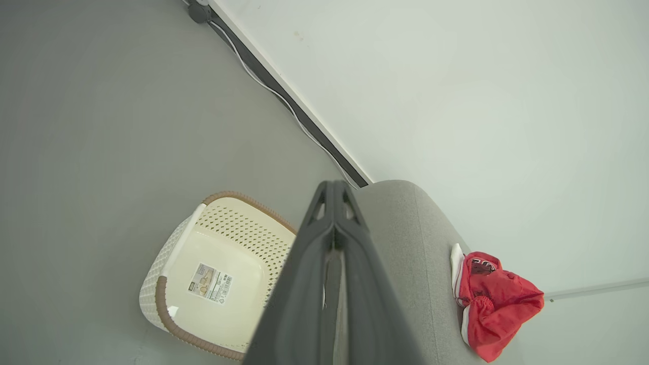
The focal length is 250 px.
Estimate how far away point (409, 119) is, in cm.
83.6
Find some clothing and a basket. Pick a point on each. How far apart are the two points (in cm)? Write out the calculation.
Clothing: at (499, 298), depth ≈ 50.3 cm
Basket: at (208, 285), depth ≈ 47.5 cm
Difference across the image ≈ 59.2 cm
Depth difference = 50.3 − 47.5 = 2.8 cm
Straight-line distance = √(difference across the image² + depth difference²) = √(59.2² + 2.8²) = 59.3 cm
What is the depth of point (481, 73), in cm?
69.1
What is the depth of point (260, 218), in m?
0.485
